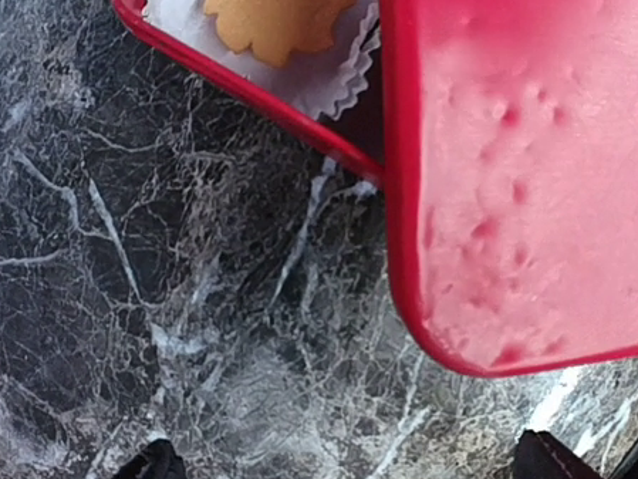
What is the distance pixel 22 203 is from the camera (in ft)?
0.516

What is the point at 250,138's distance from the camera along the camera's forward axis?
0.155 metres

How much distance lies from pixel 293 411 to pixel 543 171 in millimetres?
127

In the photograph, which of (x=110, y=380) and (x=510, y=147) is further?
(x=110, y=380)

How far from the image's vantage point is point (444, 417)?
0.575 feet

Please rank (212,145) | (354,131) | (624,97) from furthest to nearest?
(212,145) → (354,131) → (624,97)

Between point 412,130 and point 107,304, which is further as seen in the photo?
point 107,304

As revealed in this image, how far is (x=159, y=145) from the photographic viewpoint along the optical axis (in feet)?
0.508

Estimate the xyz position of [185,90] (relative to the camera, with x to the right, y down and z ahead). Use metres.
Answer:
(-0.044, -0.049, 0.152)

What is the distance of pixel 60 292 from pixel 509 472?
19.4 cm

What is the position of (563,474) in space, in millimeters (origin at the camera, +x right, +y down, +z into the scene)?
(42, 42, 71)

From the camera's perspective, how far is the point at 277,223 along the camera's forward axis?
0.527 feet

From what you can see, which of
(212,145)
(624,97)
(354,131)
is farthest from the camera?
(212,145)

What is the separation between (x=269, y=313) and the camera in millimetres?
166

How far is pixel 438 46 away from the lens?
0.082 metres

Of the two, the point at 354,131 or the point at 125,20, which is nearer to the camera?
the point at 125,20

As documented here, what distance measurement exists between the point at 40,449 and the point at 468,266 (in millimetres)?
195

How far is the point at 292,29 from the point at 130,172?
7.2 centimetres

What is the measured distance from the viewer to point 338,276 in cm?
16.4

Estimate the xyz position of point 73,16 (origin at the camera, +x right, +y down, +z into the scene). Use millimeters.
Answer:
(-88, -77, 145)

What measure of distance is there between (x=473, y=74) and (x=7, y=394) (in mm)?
208

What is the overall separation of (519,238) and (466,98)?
1.13 inches

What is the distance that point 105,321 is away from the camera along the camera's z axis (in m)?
0.166
